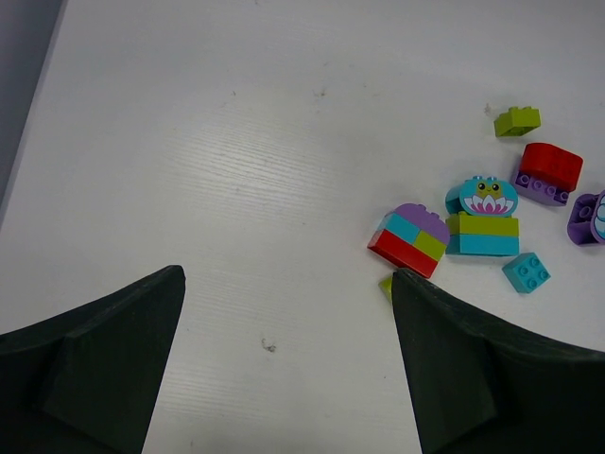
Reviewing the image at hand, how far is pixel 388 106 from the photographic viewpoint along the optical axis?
0.404 meters

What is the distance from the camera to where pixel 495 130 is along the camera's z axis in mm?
411

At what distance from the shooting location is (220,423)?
1.161 feet

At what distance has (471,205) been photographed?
36.6 cm

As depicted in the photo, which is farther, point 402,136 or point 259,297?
point 402,136

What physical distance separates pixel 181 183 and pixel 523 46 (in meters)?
0.420

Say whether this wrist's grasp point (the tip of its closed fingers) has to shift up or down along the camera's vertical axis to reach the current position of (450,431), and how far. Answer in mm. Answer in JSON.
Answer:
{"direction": "down", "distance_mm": 33}

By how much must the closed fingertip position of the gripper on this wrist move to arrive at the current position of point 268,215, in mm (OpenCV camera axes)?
(-25, -35, 231)

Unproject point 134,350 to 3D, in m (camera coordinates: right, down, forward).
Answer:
(-0.047, 0.034, 0.106)

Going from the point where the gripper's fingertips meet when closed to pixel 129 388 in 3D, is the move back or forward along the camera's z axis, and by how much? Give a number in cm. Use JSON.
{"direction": "back", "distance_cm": 4.7}

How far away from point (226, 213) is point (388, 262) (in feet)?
0.572

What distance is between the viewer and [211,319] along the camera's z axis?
364 millimetres

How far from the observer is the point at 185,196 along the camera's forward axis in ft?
1.231

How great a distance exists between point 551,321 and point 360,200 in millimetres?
243

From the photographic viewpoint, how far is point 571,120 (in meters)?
0.421

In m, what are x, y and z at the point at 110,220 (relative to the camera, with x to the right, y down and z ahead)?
(-0.188, -0.012, 0.367)

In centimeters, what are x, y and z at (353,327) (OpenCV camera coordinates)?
(5.5, 9.6, 37.5)

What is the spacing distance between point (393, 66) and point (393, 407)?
363mm

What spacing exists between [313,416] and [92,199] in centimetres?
30.8

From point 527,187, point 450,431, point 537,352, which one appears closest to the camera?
point 537,352

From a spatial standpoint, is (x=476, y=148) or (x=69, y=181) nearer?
(x=69, y=181)

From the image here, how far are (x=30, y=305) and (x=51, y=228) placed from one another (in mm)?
76

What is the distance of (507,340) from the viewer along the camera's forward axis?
76mm

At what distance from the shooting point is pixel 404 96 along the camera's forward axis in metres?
0.407

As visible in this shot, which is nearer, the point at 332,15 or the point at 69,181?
the point at 69,181

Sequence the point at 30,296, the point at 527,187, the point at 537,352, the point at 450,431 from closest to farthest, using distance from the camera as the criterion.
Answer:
the point at 537,352 → the point at 450,431 → the point at 30,296 → the point at 527,187

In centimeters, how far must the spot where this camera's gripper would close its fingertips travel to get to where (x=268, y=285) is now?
22.7
